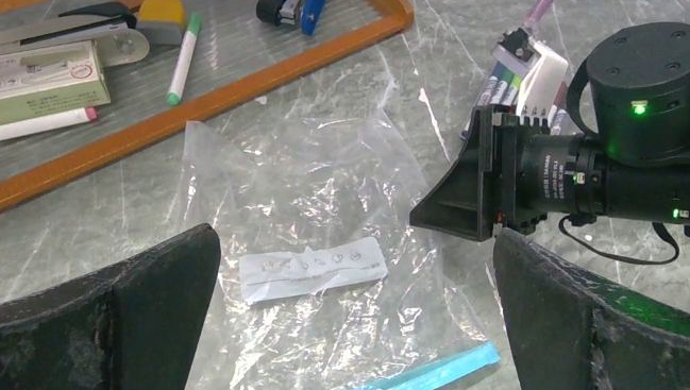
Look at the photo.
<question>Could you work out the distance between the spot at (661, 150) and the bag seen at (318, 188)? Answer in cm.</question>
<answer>The vector from the spot at (661, 150) to the bag seen at (318, 188) has a length of 29 cm.</answer>
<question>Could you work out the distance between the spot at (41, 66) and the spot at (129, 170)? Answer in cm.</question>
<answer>The vector from the spot at (41, 66) to the spot at (129, 170) has a length of 12 cm.</answer>
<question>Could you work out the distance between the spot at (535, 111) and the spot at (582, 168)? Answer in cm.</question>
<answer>The vector from the spot at (535, 111) to the spot at (582, 168) has a length of 7 cm.</answer>
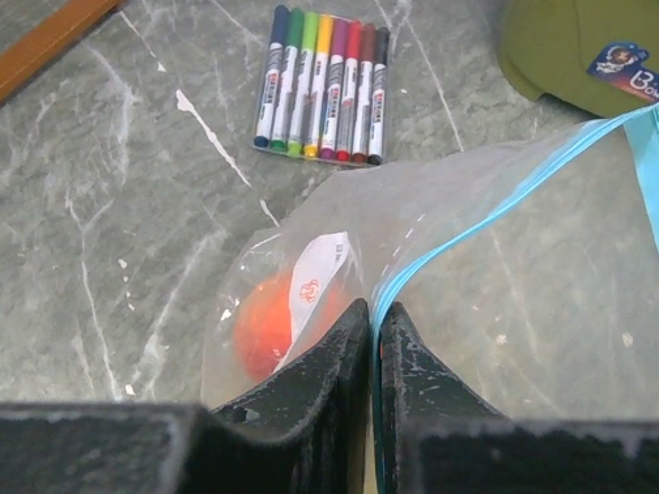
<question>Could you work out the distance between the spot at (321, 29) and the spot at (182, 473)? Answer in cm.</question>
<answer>The vector from the spot at (321, 29) to the spot at (182, 473) has a length of 48 cm.</answer>
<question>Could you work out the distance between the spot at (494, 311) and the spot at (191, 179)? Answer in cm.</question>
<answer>The vector from the spot at (494, 311) to the spot at (191, 179) has a length of 24 cm.</answer>
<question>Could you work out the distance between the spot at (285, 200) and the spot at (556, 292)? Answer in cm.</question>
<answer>The vector from the spot at (285, 200) to the spot at (556, 292) has a length of 22 cm.</answer>
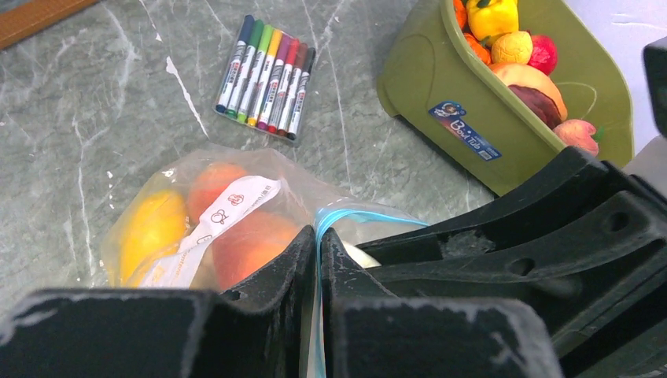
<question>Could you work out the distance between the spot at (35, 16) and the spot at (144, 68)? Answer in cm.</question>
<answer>The vector from the spot at (35, 16) to the spot at (144, 68) has a length of 9 cm.</answer>
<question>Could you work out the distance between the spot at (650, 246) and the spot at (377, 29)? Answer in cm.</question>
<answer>The vector from the spot at (650, 246) to the spot at (377, 29) has a length of 53 cm.</answer>
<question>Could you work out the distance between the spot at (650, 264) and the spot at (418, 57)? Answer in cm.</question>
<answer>The vector from the spot at (650, 264) to the spot at (418, 57) has a length of 36 cm.</answer>
